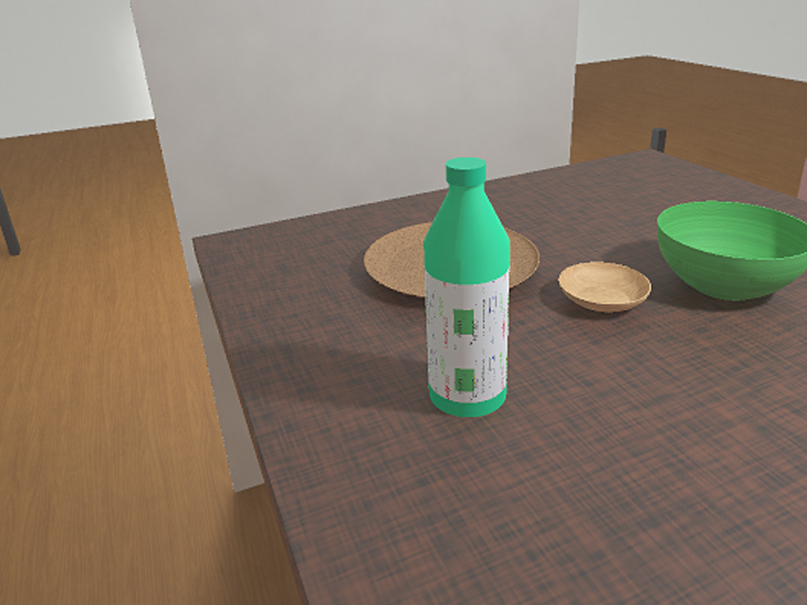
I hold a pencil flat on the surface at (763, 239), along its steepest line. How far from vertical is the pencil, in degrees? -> 28
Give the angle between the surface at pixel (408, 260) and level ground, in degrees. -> 0
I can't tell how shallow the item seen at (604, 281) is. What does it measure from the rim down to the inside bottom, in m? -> 0.020
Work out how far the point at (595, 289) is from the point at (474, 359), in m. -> 0.256
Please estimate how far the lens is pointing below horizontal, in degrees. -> 30
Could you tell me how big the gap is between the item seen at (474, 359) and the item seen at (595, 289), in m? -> 0.134
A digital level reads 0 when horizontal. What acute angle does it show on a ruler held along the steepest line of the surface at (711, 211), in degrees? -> 83
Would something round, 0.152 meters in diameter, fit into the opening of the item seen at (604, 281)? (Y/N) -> N
